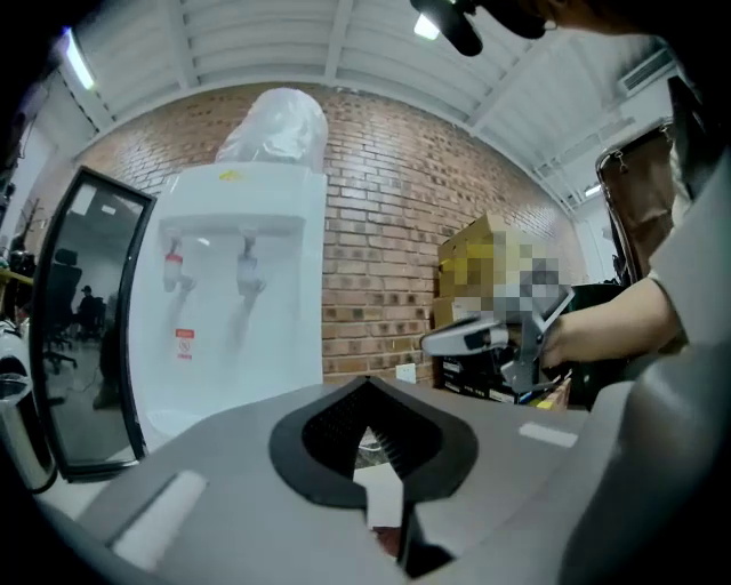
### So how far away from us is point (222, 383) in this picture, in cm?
17.8 centimetres.

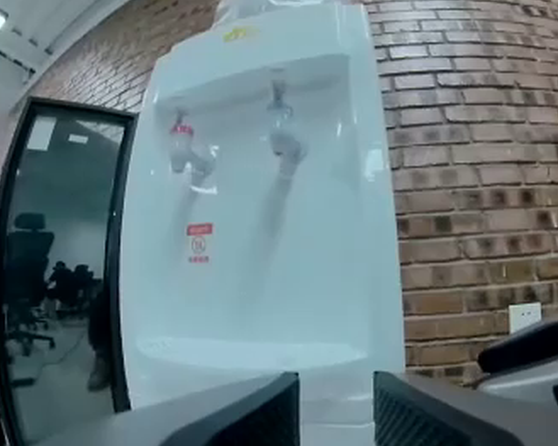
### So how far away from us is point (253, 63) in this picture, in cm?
26.7 centimetres.

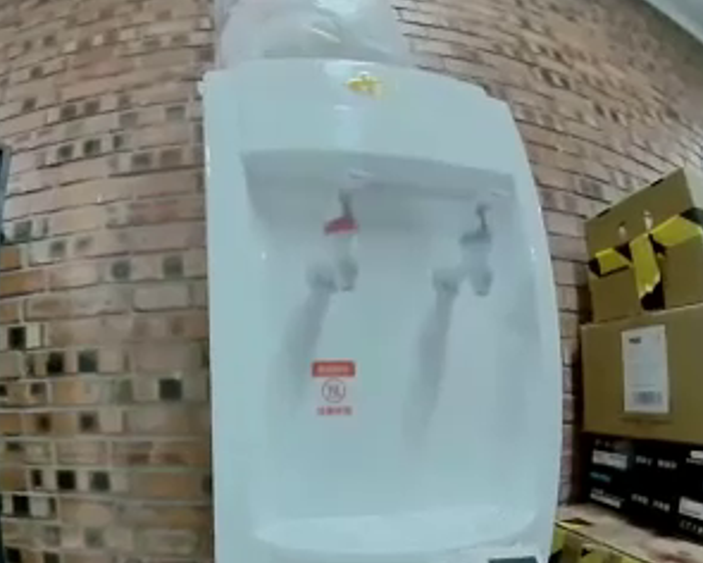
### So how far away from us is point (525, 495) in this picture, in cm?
28.5 centimetres.

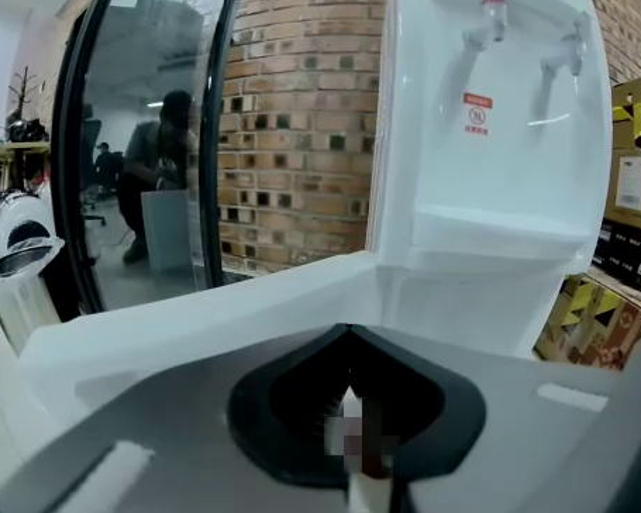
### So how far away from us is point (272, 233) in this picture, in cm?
68.7 centimetres.

